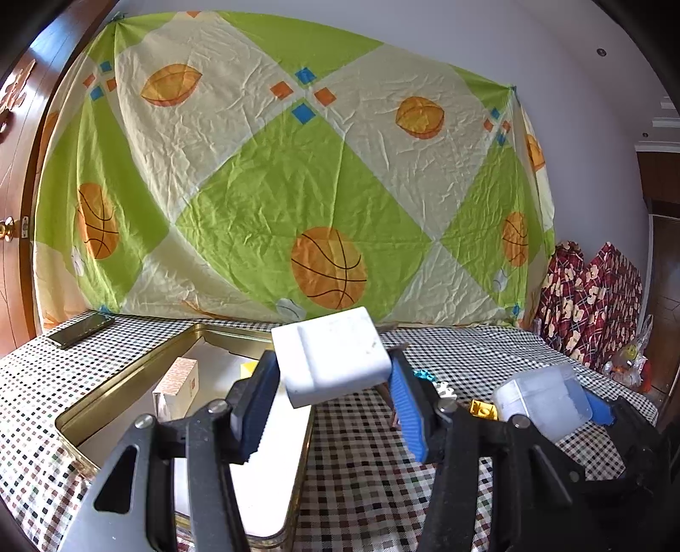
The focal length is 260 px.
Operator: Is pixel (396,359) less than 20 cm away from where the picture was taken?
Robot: Yes
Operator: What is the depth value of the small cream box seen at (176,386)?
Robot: About 20.1 cm from the camera.
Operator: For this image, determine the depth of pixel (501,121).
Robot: Around 53.1 cm.
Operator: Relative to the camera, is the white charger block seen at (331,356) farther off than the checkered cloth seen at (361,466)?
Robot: No
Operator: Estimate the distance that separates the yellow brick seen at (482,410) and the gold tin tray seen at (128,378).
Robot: It's about 37.7 cm.
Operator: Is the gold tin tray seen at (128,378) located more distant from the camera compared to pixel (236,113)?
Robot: No
